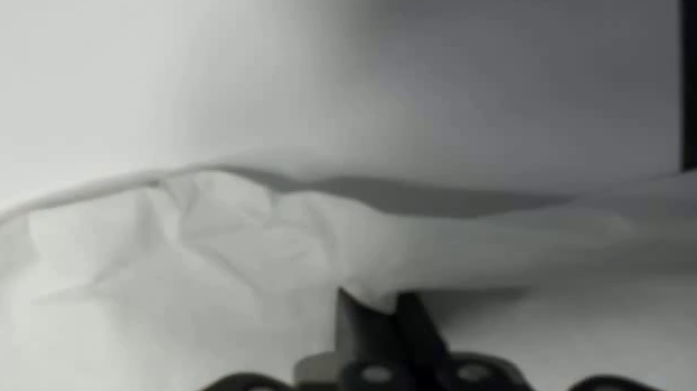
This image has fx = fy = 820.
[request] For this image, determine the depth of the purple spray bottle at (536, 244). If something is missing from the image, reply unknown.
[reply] unknown
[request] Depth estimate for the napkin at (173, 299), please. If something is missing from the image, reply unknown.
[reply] ~16.9 cm
